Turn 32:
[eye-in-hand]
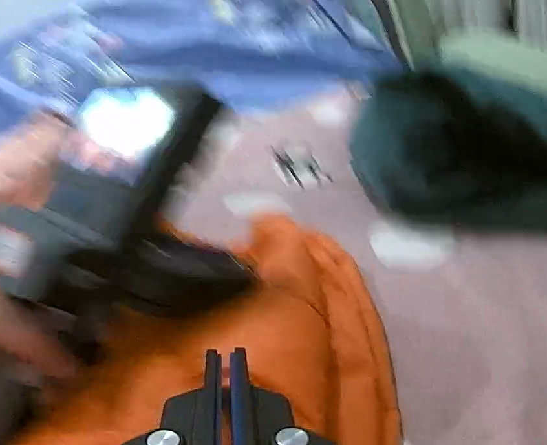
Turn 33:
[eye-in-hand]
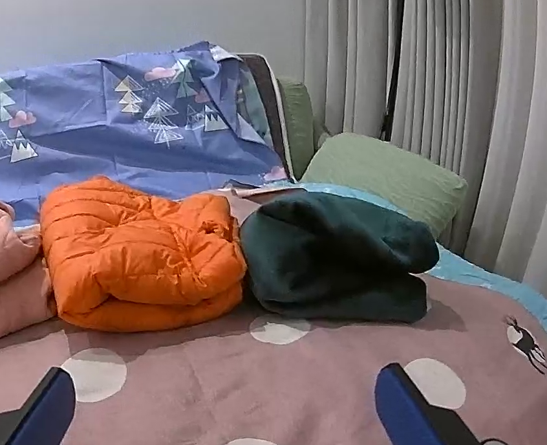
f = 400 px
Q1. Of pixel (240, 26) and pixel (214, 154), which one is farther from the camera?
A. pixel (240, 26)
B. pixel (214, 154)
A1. A

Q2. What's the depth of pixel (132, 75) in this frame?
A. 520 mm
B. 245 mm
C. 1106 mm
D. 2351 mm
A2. C

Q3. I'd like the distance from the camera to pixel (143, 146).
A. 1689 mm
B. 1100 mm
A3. B

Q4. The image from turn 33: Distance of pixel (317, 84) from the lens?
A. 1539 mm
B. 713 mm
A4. A

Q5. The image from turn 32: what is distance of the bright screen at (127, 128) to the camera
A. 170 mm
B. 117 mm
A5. A

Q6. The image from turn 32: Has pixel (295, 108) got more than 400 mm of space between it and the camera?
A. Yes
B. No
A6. A

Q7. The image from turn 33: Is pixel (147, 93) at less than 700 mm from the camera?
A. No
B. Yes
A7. A

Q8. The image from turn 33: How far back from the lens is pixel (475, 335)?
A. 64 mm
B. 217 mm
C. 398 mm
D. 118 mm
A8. C

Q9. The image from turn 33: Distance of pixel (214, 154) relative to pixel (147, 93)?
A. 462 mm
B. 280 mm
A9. B

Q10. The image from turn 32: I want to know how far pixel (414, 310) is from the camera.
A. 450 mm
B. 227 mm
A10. B

